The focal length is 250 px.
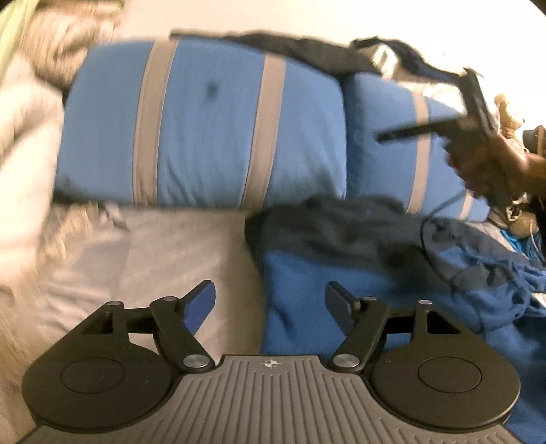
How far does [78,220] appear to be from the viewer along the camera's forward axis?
0.331 metres

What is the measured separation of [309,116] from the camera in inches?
17.41

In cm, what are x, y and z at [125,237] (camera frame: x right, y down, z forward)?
(-22.8, 1.5, 35.0)

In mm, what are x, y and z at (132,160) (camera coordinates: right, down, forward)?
(-228, -112, 362)

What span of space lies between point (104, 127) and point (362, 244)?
0.434 metres

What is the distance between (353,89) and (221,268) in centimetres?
45.4

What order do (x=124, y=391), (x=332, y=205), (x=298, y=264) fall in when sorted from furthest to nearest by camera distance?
(x=332, y=205) → (x=298, y=264) → (x=124, y=391)

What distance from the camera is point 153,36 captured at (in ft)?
1.884

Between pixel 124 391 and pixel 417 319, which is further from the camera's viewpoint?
pixel 417 319

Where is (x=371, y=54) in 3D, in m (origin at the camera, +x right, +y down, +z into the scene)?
(0.275, -0.477, 0.541)

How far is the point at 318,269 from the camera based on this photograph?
0.274 metres

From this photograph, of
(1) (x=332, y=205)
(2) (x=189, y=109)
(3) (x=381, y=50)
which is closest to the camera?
(2) (x=189, y=109)

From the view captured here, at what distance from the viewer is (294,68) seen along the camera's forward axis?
0.428m

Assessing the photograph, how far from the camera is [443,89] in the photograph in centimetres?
57.5

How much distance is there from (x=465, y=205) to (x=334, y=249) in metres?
0.551

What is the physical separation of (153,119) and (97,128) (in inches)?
3.93

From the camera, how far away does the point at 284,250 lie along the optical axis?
29.5 cm

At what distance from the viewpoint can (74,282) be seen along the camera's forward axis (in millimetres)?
247

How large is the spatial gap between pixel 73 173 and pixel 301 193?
416 mm

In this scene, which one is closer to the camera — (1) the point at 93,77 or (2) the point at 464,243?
(1) the point at 93,77

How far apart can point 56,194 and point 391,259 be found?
56.7 cm

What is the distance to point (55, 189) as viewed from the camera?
0.322 meters

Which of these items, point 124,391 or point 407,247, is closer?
point 124,391
